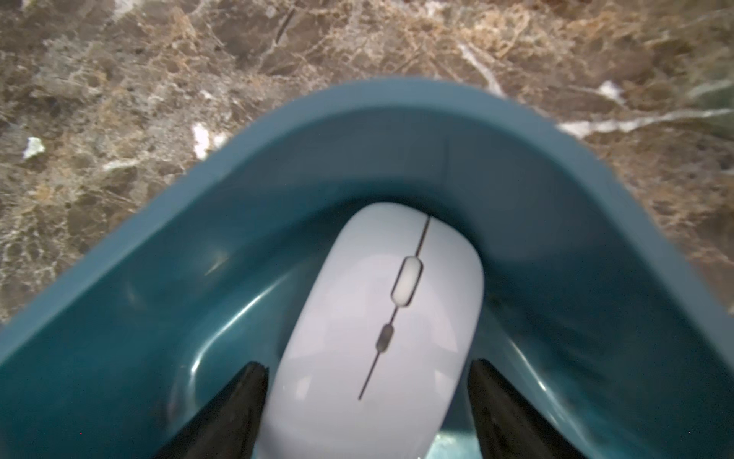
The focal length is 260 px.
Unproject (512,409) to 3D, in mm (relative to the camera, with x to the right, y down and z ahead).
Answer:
(40, 45, 69)

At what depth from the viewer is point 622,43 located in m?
0.109

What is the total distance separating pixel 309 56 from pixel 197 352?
0.421 feet

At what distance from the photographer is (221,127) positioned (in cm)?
12.0

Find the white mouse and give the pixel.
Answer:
(377, 310)

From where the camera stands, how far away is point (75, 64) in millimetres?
125

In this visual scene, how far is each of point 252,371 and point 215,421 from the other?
0.065 feet

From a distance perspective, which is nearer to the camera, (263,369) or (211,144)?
(263,369)

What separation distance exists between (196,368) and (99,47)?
0.150 metres

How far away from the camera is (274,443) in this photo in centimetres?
7.2

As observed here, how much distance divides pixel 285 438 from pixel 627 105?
17.2 centimetres

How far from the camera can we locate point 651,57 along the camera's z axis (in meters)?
0.108

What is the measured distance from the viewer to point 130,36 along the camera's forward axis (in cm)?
12.4

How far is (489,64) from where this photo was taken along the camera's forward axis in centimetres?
11.2

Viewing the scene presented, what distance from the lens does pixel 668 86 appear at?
10.7cm

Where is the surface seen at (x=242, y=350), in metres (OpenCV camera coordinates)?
(-0.050, 0.046, 0.106)
